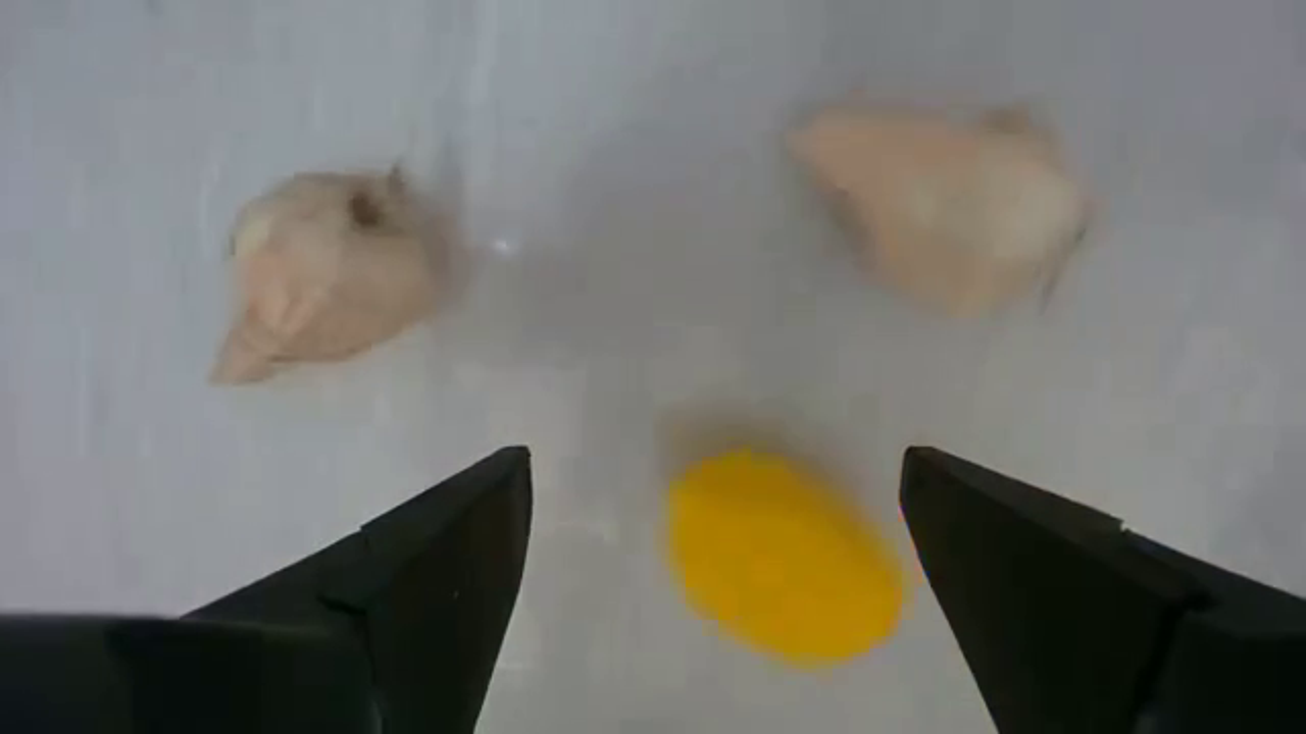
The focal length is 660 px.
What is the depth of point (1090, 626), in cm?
6.6
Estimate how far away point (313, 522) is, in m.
0.20
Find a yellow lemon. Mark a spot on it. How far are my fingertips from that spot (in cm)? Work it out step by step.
Where the fingertips would meet: pixel (719, 488), depth ~ 11.0 cm
Yellow lemon: pixel (786, 567), depth ~ 16.0 cm
Ahead = object depth - fingertip depth = 16.0 - 11.0 = 5.0 cm
Right of the fingertips ~ 2.1 cm
Down from the fingertips ~ 2.8 cm
Total distance = sqrt(ahead**2 + right**2 + down**2) = sqrt(5.0**2 + 2.1**2 + 2.8**2) = 6.1 cm
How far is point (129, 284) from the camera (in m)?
0.18
